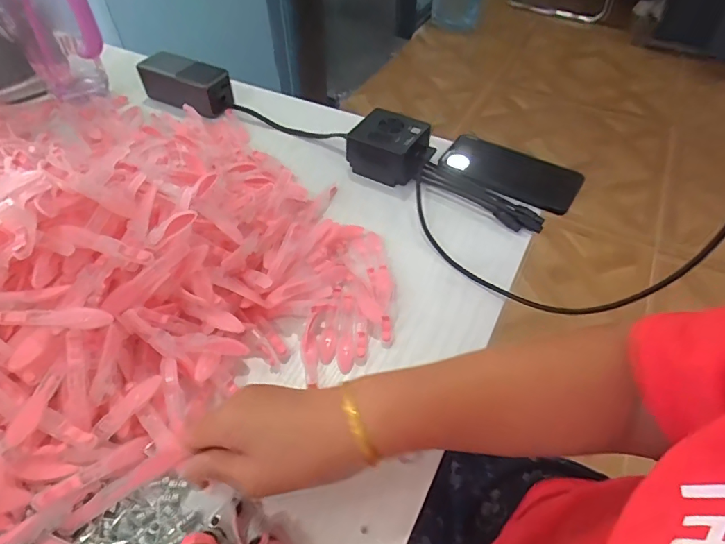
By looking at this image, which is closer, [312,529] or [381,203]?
[312,529]

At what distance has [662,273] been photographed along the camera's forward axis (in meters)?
1.41

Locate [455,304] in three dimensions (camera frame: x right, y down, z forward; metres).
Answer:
(0.087, 0.030, 0.429)

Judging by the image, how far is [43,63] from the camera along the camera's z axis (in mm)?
613

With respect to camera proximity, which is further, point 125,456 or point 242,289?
point 242,289

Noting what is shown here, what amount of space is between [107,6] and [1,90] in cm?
154.0

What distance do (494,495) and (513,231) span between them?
270 millimetres

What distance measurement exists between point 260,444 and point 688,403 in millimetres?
247

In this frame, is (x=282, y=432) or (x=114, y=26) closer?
(x=282, y=432)

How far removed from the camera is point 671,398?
0.27 m

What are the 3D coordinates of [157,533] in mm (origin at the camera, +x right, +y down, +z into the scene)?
(-134, 170, 299)

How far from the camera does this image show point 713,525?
0.21 metres

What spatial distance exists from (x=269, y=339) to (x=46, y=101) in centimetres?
54.4

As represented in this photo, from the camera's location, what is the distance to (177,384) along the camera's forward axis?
347 mm

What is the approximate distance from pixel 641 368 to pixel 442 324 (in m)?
0.16

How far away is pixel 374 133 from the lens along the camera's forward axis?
1.750 ft

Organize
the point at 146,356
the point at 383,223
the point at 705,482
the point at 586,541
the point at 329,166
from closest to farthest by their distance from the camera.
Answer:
the point at 705,482 < the point at 586,541 < the point at 146,356 < the point at 383,223 < the point at 329,166

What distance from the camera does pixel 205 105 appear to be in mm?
629

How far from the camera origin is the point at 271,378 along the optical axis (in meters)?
0.38

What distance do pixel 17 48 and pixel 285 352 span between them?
58.6 centimetres

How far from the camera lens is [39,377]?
0.32 meters

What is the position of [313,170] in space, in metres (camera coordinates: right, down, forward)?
(-0.061, -0.127, 0.575)

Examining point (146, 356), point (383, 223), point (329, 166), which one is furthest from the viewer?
point (329, 166)
